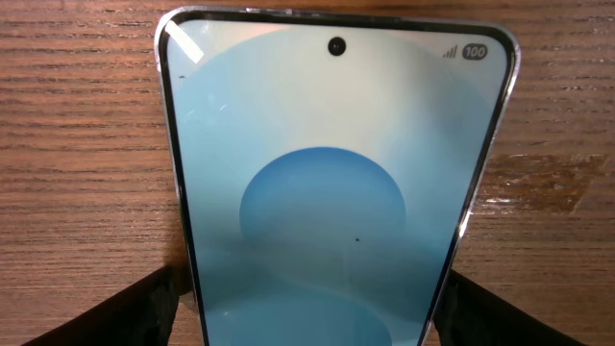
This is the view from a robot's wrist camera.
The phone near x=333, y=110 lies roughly 2 inches from the fingertips.
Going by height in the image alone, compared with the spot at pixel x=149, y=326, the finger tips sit higher.
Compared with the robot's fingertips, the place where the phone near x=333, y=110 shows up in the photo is higher.
